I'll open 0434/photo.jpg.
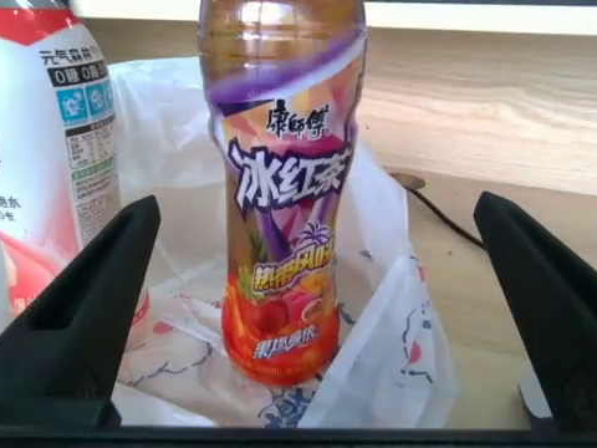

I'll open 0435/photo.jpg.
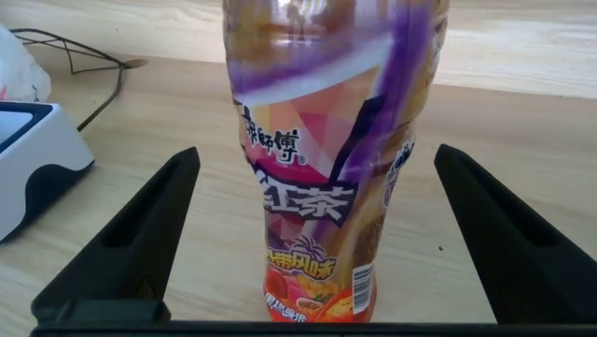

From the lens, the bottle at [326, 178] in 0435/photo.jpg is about 8.8 centimeters away.
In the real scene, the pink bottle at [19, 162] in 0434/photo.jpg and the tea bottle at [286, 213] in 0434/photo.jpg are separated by 9.9 centimeters, point to point.
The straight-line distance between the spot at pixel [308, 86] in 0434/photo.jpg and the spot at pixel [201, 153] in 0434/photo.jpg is 19.6 centimeters.
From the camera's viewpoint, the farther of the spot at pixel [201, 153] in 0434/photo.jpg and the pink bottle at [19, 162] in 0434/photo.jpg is the spot at pixel [201, 153] in 0434/photo.jpg.
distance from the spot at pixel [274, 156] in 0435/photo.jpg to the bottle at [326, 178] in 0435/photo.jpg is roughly 1.6 centimeters
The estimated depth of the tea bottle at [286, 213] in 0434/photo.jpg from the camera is 14.9 centimeters.
